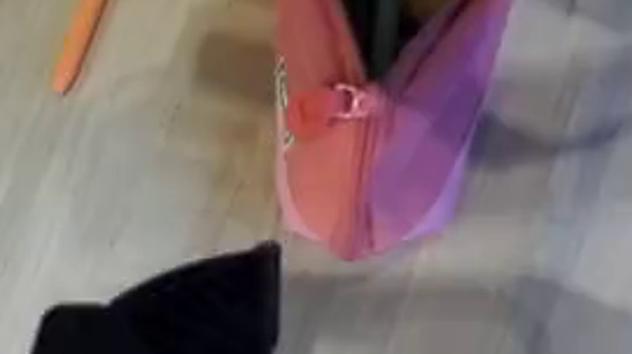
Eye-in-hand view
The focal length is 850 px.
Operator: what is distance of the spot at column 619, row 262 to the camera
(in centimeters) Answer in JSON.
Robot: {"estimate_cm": 39.0}
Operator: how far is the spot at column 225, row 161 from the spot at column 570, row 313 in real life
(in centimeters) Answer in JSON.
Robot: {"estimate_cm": 17.4}
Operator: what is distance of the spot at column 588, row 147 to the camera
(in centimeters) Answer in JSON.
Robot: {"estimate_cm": 40.2}
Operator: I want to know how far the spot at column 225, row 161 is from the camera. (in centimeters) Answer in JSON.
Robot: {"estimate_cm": 40.8}
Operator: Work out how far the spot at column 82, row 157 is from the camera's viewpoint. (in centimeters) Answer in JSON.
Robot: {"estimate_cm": 41.1}
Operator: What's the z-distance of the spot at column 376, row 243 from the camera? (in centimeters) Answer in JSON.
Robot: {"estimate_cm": 36.5}
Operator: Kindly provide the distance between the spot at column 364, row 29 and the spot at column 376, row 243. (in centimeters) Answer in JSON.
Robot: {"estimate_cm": 9.5}
